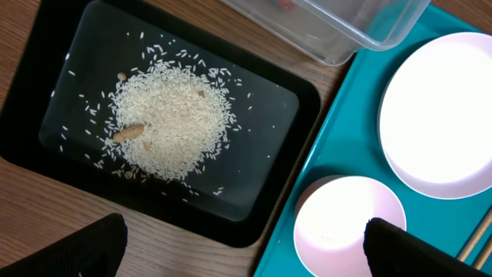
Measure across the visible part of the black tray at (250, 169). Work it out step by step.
Actual span ≈ 27.2 cm
Edge pixels: (20, 60), (293, 165)
Span in pixels = √((293 - 20)² + (165 - 60)²) = 292 px
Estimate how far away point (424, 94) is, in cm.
28.7
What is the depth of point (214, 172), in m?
0.286
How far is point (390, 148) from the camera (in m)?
0.290
